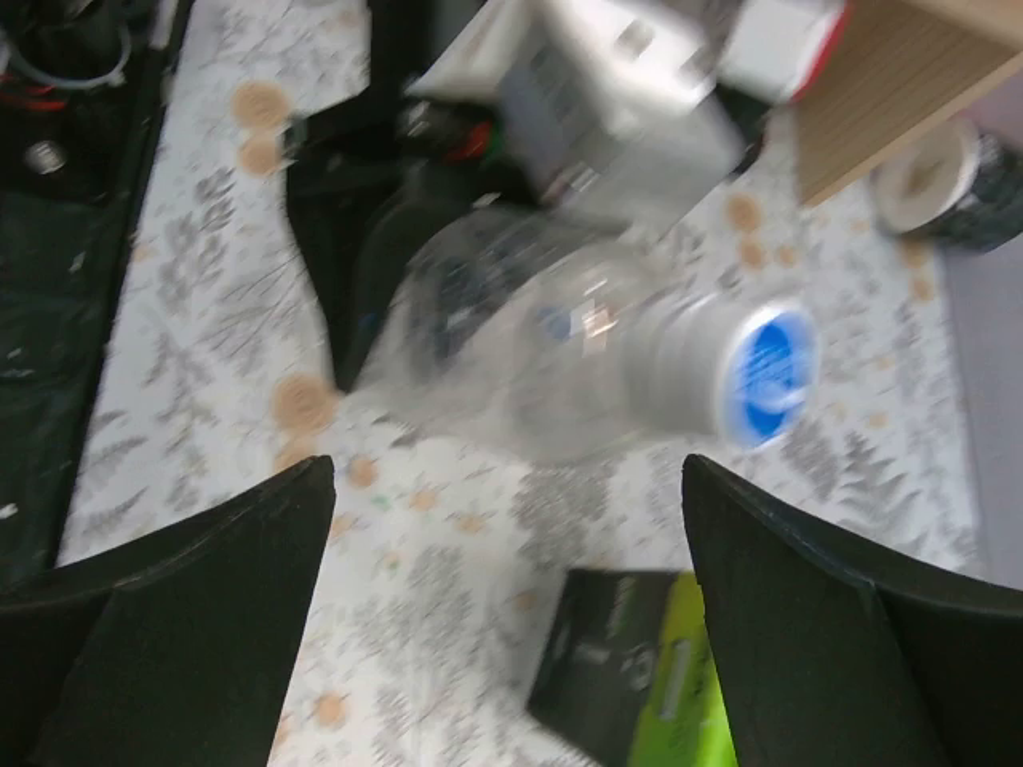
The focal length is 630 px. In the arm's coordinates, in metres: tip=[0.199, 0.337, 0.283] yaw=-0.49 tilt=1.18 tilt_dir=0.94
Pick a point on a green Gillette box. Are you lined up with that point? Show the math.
Green Gillette box: pixel (627, 687)
Where the gripper would land if it went straight down: (374, 536)
Error right in the image ≈ 0.113 m
Error up in the image ≈ -0.076 m
Image right, in the arm's axes = (cos(yaw), sin(yaw)) = (cos(-0.49), sin(-0.49)) = (0.882, -0.471)
Image up, in the arm's axes = (-sin(yaw), cos(yaw)) = (0.471, 0.882)
Move = error right × image right + error up × image up = 0.113 × (0.882, -0.471) + (-0.076) × (0.471, 0.882) = (0.064, -0.120) m
Target = tip + move = (0.199, 0.337) + (0.064, -0.120) = (0.263, 0.217) m
Distance to move = √(0.064² + (-0.120)²) = 0.136 m
Lined up (within 0.02 m)? 0.136 ≥ 0.02, so no
